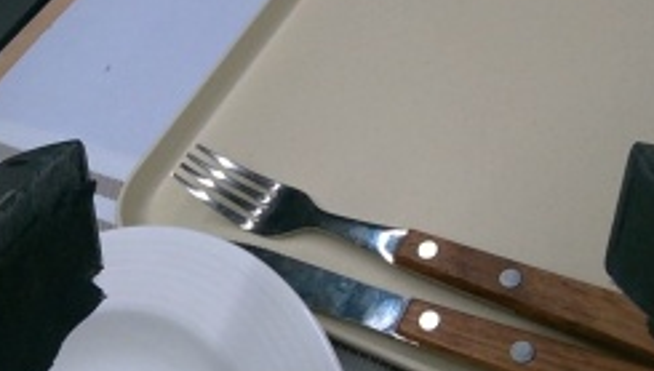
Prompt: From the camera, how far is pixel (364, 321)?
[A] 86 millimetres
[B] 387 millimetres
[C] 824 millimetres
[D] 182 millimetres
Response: D

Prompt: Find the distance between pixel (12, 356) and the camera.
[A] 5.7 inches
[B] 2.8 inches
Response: B

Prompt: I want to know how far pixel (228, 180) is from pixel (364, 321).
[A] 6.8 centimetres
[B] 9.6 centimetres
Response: B

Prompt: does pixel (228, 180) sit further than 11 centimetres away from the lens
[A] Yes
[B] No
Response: A

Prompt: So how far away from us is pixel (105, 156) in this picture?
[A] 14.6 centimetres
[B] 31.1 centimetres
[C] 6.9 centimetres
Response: B

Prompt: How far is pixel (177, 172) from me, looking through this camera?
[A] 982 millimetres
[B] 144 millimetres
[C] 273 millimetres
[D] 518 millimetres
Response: C

